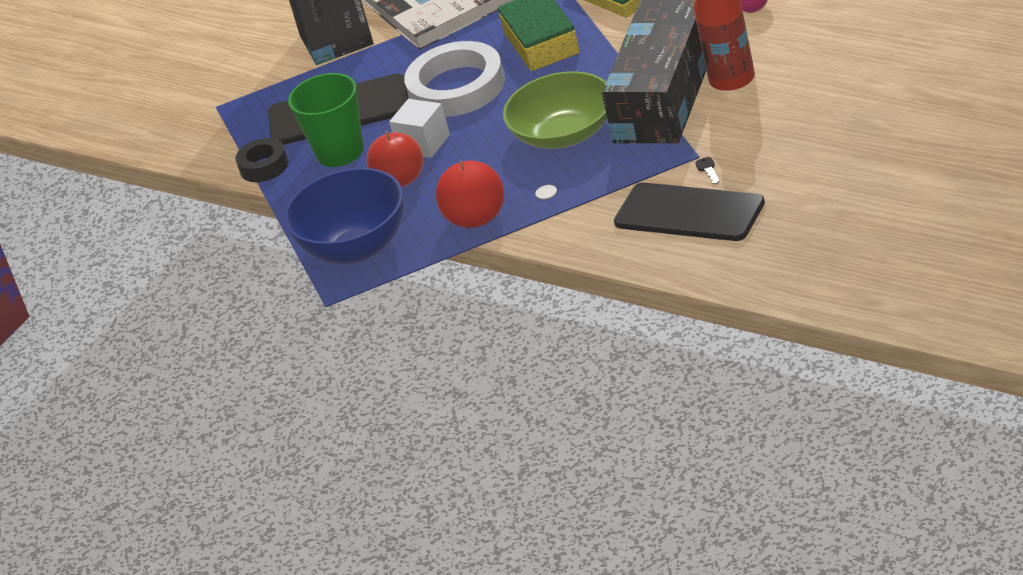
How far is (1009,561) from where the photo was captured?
3.731m

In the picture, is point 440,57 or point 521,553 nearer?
point 440,57

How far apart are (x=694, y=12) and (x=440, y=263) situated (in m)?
1.288

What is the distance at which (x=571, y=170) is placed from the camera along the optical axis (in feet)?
10.386

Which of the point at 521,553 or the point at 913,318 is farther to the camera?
the point at 521,553

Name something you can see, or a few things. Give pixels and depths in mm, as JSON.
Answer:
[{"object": "bowl", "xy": [346, 215], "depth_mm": 3168}, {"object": "phone", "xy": [690, 212], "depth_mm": 3056}]

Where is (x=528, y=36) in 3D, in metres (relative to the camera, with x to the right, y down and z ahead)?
(0.019, -0.276, 3.311)

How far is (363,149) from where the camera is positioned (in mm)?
3275

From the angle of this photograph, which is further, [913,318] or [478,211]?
[478,211]

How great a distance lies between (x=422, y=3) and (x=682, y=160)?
458 mm

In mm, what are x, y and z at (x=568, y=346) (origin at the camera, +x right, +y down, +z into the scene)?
(80, 83, 4239)

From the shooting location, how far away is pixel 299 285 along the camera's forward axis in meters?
4.482

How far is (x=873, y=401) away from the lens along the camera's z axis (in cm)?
401.4

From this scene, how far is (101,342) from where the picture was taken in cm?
447.7

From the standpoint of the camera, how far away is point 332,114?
10.524ft

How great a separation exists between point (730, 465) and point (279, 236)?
3.088ft

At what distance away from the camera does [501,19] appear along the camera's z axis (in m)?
3.373

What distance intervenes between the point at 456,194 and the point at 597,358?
115.2 cm
